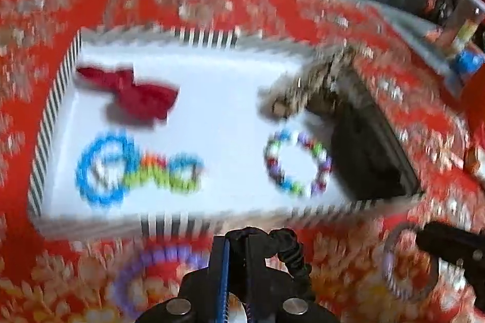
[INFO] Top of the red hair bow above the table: 0.04 m
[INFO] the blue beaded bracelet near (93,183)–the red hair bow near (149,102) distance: 0.08 m
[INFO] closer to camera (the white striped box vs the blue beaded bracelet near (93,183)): The white striped box
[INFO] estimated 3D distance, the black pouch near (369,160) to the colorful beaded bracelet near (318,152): 0.05 m
